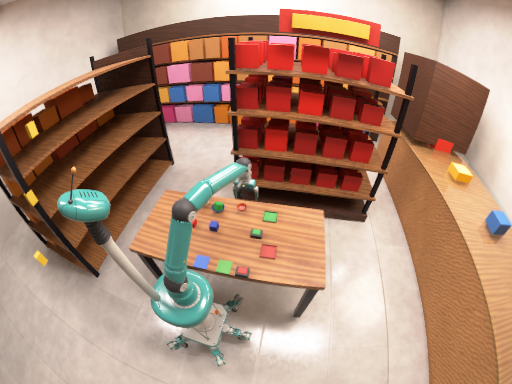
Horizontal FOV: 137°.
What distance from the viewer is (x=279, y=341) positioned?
4.951ft

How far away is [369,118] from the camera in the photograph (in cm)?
172.8

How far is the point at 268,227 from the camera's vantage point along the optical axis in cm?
148.8

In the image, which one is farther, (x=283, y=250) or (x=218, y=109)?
(x=218, y=109)

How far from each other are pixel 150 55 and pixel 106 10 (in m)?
3.768

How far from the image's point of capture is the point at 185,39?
11.321ft

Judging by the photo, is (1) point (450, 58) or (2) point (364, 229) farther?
(1) point (450, 58)

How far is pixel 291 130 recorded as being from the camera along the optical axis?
259.2 cm

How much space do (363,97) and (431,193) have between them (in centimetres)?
131.4

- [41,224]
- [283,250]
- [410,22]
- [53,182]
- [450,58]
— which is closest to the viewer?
[283,250]

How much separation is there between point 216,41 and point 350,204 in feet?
12.053

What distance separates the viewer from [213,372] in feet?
4.213

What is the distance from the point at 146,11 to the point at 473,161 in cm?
800.2

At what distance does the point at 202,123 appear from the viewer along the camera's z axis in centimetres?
473.0

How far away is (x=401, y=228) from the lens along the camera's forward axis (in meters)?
2.396

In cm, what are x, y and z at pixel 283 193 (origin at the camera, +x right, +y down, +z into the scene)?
(35.4, 1.9, 273.8)

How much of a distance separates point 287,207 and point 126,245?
6.464 feet

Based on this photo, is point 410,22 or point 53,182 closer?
point 53,182

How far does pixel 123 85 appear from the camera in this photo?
2.551 metres

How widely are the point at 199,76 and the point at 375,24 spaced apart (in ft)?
11.762

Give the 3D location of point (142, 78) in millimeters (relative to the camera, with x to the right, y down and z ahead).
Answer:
(-1623, -1623, 2459)

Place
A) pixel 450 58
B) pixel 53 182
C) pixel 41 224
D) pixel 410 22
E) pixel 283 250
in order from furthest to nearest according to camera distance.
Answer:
pixel 410 22 > pixel 450 58 > pixel 41 224 > pixel 53 182 > pixel 283 250

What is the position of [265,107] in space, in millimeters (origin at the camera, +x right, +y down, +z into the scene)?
(94, -833, 1995)
